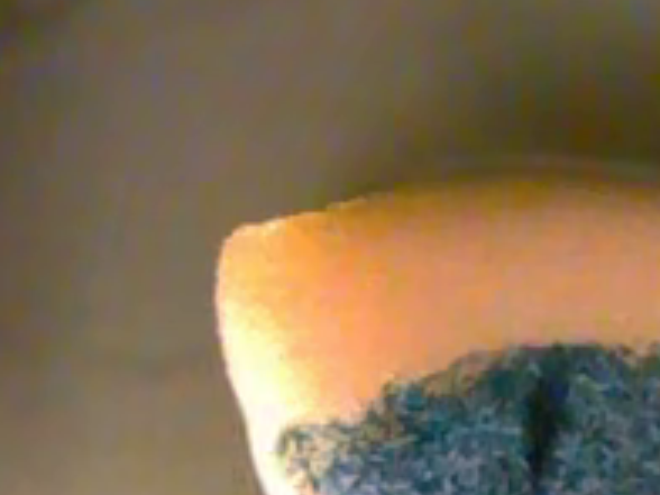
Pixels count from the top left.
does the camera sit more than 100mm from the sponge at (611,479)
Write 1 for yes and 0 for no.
0
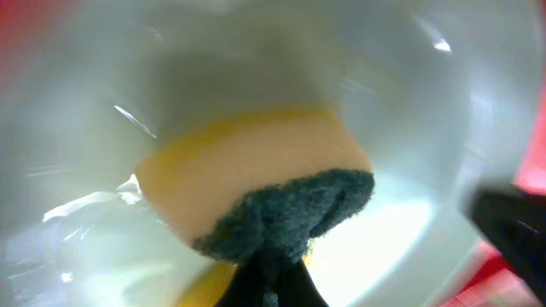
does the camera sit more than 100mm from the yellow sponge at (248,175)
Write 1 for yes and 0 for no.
0
